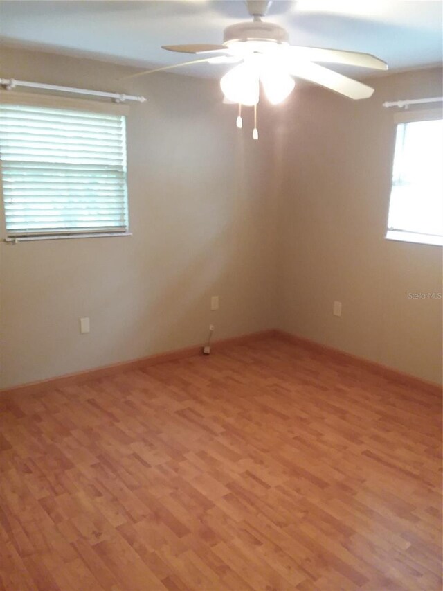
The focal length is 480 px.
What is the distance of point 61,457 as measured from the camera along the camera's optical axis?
8.57 ft

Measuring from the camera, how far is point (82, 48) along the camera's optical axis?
2955 mm

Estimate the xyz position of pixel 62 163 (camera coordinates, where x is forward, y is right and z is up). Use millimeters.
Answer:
(3219, -1063, 885)

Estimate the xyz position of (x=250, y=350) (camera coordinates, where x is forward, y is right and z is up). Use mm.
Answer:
(4344, 259, -500)

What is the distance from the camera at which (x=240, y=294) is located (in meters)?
4.41

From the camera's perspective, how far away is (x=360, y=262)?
387 cm

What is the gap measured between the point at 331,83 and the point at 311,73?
105mm

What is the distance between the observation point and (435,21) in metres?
2.33

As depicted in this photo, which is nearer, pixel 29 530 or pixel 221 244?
pixel 29 530

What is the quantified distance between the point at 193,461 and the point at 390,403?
1511 millimetres

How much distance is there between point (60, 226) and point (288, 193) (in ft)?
6.78

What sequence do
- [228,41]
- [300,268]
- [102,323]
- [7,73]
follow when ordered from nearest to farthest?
[228,41]
[7,73]
[102,323]
[300,268]

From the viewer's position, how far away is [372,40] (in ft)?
8.62

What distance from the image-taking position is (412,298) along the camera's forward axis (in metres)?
3.54

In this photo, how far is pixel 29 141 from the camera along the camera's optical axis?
10.1 feet

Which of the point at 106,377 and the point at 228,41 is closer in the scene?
the point at 228,41

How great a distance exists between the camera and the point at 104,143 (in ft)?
11.1

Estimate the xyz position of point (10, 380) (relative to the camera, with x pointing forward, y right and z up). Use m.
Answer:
(3.25, -1.43, -0.57)

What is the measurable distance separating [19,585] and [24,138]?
2.48m

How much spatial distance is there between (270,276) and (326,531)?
2.78 metres

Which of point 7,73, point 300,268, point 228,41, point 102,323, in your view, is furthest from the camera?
point 300,268

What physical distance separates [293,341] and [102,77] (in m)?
2.73

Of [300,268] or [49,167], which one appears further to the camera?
[300,268]
